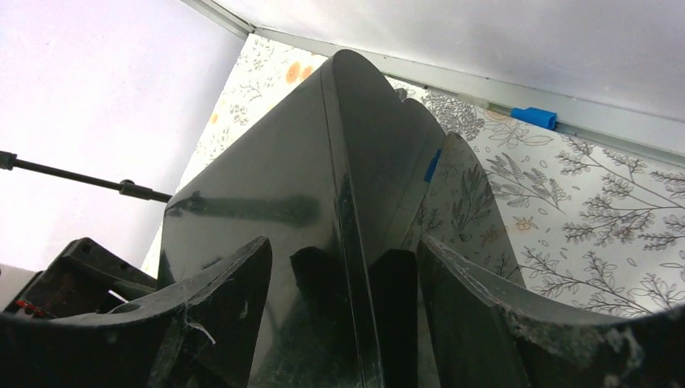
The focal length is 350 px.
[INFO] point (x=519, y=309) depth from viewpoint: 6.7 centimetres.
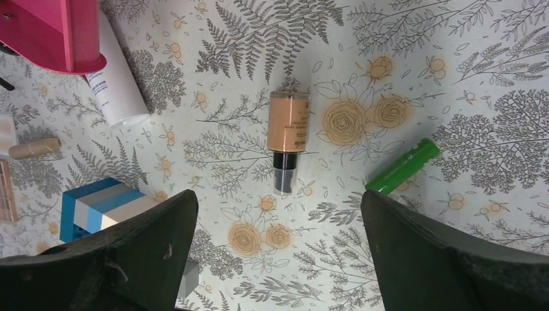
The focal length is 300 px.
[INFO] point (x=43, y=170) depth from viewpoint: 43.5 centimetres.
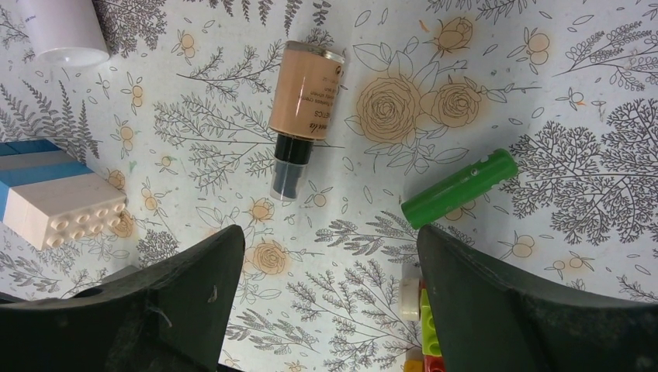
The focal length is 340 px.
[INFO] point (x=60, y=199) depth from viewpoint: 24.8 centimetres.
